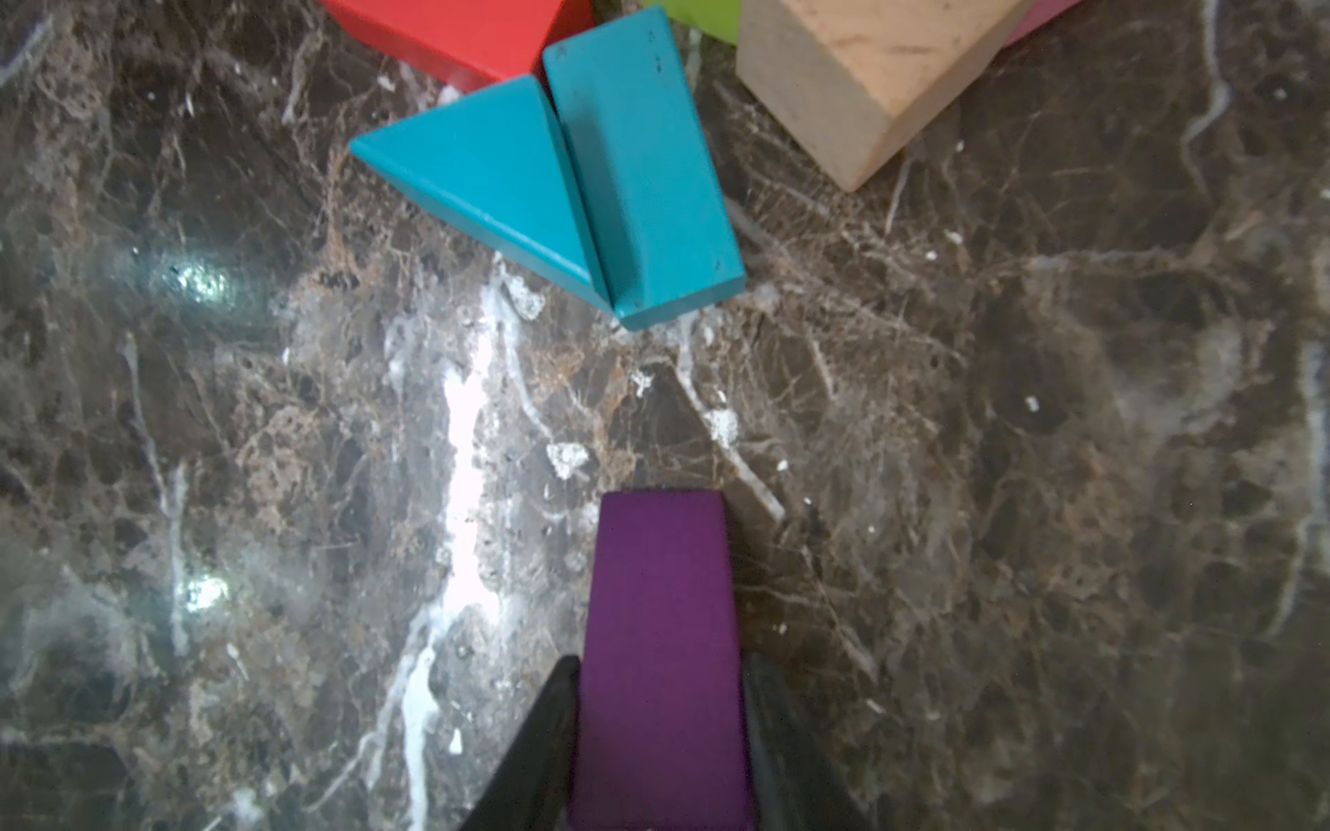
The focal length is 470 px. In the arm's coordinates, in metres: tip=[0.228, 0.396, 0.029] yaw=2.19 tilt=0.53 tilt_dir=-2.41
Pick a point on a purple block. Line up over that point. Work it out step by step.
Purple block: at (659, 576)
Spot straight below the gripper: (665, 677)
Offset right in the picture ≈ 0.000 m
Offset up in the picture ≈ 0.020 m
Picture right, in the arm's axes = (cos(yaw), sin(yaw)) = (cos(2.19), sin(2.19)) = (-0.580, 0.814)
Picture up, in the arm's axes = (-sin(yaw), cos(yaw)) = (-0.814, -0.580)
Move = offset right × picture right + offset up × picture up = 0.000 × (-0.580, 0.814) + 0.020 × (-0.814, -0.580) = (-0.016, -0.012) m
Goal = tip + move = (0.228, 0.396) + (-0.016, -0.012) = (0.212, 0.384) m
Length of the move = √((-0.016)² + (-0.012)²) = 0.02000 m
Lined up already (within 0.02 m)? 0.02000 ≥ 0.02, so no
